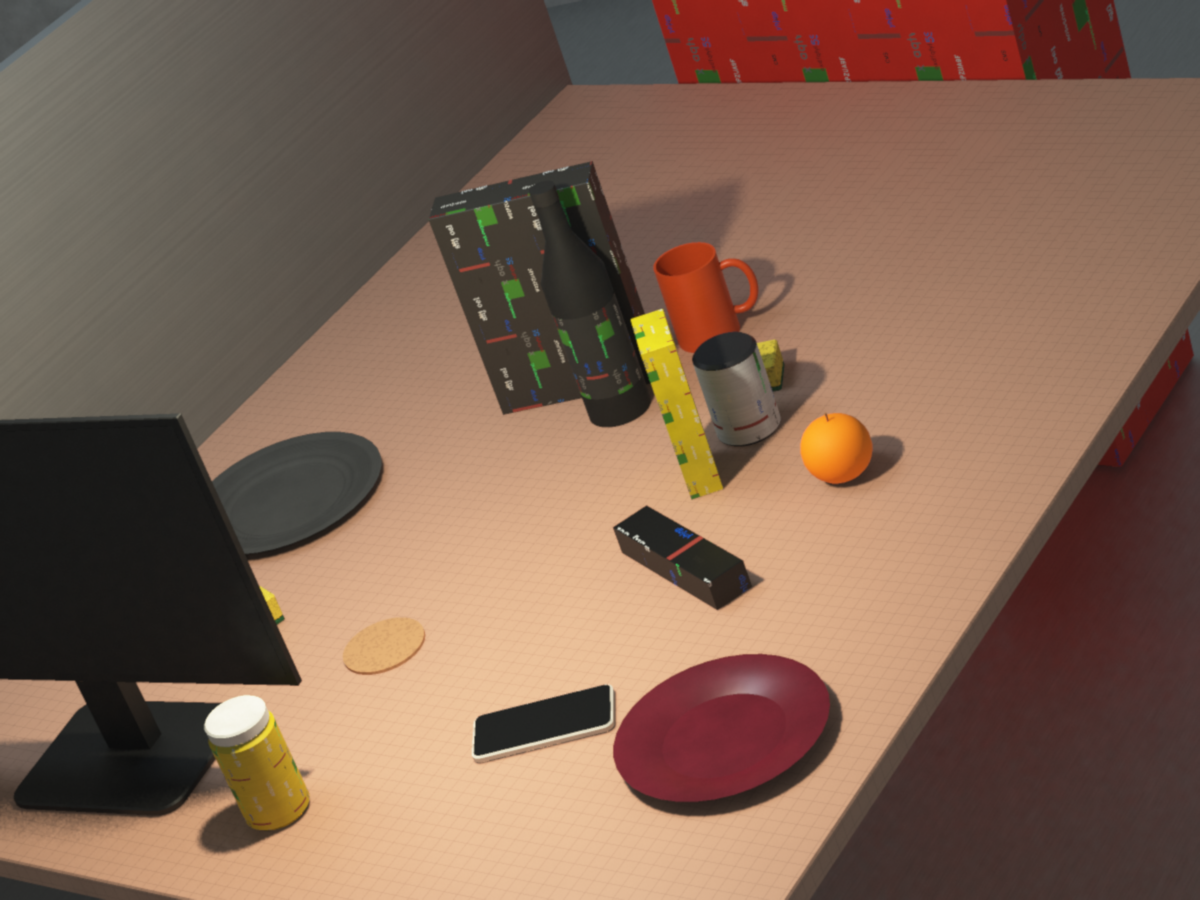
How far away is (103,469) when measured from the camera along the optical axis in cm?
270.6

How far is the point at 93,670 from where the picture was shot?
2.900 meters

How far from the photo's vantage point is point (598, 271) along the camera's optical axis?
124.28 inches

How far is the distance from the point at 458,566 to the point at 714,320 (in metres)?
0.455

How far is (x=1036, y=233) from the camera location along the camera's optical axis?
3318 millimetres

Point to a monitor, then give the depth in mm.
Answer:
(124,604), 2816 mm

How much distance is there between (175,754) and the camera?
2938 mm

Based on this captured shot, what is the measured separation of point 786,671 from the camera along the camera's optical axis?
107.57 inches

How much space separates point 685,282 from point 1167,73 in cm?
212.6

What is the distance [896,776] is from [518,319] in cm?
87.7

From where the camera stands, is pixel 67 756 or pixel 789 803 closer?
pixel 789 803

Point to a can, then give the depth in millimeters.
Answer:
(736, 389), 3078 millimeters

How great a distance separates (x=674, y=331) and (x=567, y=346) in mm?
191

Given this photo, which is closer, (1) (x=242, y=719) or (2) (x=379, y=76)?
(1) (x=242, y=719)

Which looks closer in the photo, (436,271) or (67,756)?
(67,756)

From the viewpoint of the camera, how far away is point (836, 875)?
11.737 feet

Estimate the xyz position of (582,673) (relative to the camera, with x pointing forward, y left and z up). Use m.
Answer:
(2.856, 0.018, -0.228)

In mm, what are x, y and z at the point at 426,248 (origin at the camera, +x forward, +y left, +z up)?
(3779, 234, 272)

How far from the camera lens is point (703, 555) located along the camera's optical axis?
2901mm
